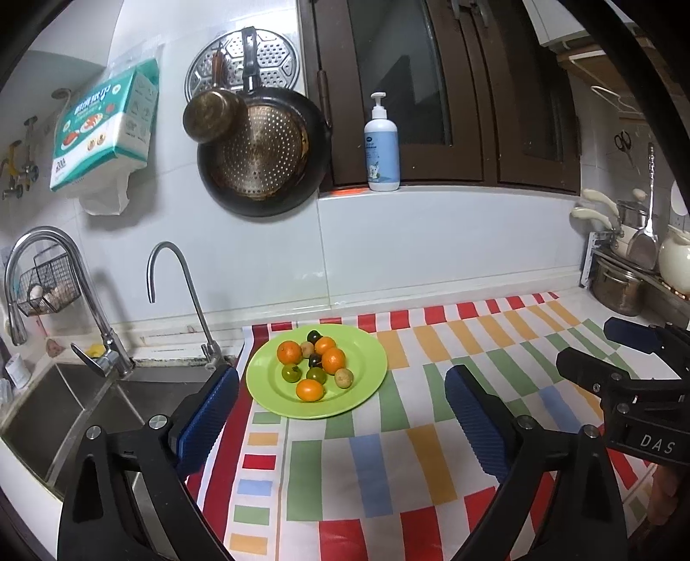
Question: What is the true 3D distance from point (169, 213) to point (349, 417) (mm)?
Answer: 470

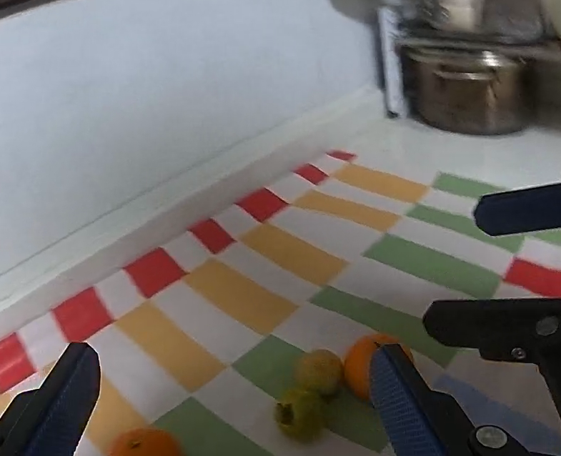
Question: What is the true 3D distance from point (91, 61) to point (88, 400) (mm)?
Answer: 299

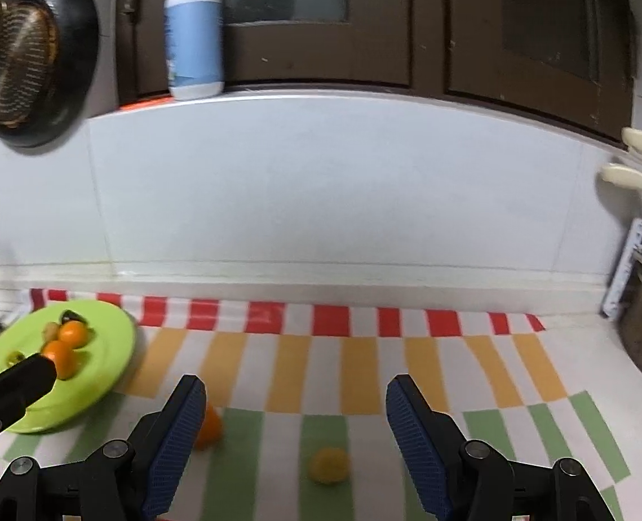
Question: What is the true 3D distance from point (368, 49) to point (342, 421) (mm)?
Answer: 393

